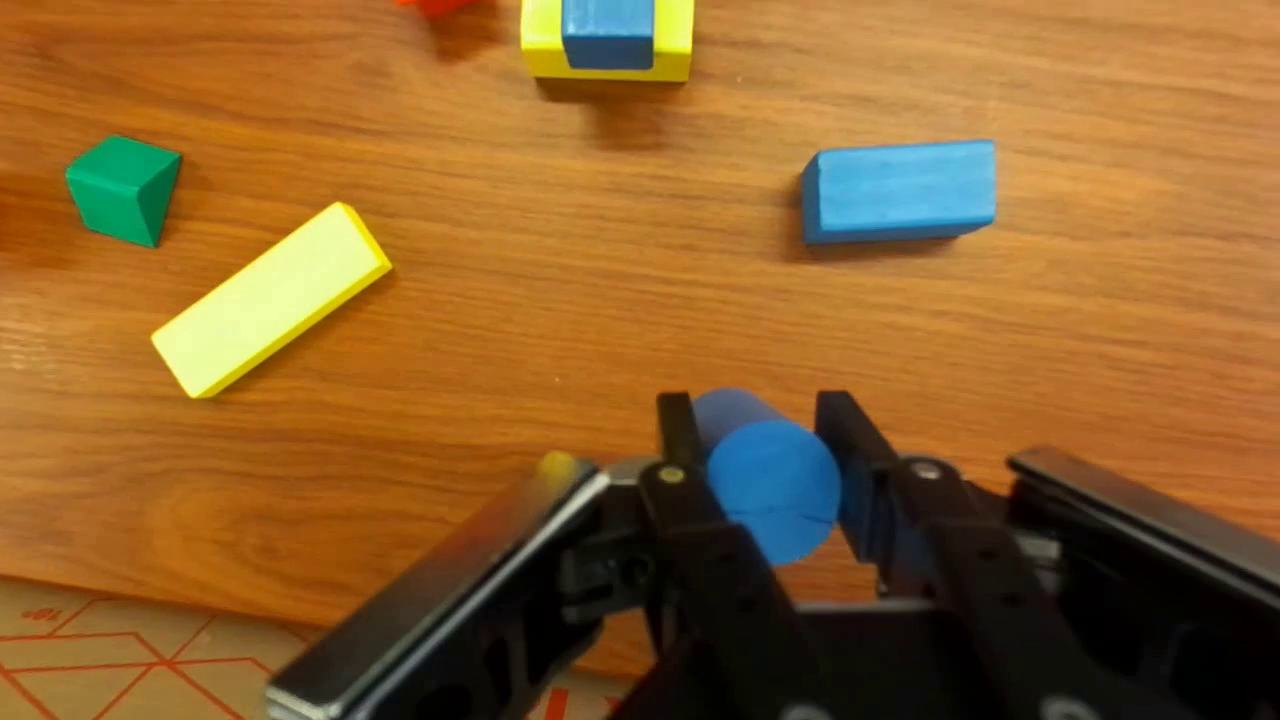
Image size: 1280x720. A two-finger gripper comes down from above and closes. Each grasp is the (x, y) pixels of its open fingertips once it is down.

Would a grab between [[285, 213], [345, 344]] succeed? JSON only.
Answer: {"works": true}

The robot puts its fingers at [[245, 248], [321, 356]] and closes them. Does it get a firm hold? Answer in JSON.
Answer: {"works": true}

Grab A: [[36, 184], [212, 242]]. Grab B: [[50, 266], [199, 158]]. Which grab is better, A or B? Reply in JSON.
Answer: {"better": "A", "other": "slips"}

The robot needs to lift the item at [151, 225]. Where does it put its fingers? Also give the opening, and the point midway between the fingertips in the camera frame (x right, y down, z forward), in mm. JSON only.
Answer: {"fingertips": [[51, 149], [212, 228]], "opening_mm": 74, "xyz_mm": [-207, -70, 298]}

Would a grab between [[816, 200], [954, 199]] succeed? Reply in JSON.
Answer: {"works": false, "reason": "too_narrow"}

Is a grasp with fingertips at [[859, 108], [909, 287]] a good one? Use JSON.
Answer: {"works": true}

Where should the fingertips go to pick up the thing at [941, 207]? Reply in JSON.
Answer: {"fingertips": [[883, 131], [887, 268]]}

